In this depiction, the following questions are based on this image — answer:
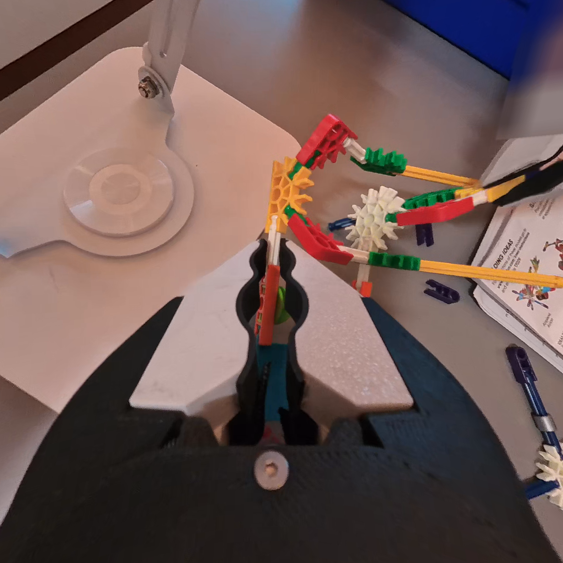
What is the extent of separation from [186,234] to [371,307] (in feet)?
0.43

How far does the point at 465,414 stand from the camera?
0.06 metres

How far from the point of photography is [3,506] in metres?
0.13

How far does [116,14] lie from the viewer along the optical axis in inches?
8.56

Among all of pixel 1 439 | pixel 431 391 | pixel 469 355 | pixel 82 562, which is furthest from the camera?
pixel 469 355

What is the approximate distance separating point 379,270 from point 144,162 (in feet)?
0.57

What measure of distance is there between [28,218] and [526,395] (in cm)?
33.4

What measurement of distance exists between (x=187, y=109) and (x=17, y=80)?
0.11 m

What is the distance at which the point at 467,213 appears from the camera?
236 mm

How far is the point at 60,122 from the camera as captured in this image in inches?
7.10

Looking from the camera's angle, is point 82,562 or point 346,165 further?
point 346,165

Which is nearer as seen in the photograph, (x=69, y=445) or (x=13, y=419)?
(x=69, y=445)

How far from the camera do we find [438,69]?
277mm

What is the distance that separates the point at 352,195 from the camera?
0.22 metres

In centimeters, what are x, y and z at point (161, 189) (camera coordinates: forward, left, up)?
(17.6, 7.6, 5.8)

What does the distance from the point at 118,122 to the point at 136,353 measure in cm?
18.3

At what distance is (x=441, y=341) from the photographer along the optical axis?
7.91 inches

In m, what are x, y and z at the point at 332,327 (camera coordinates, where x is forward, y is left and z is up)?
(0.084, -0.015, -0.013)

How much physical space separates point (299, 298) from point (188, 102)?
19.1 centimetres

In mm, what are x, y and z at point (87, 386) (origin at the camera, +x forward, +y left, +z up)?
(67, 45, -24)

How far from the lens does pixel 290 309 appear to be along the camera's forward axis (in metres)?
0.11

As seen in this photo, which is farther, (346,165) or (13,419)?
(346,165)

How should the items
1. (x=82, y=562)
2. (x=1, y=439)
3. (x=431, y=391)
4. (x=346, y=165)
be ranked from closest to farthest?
(x=82, y=562) → (x=431, y=391) → (x=1, y=439) → (x=346, y=165)
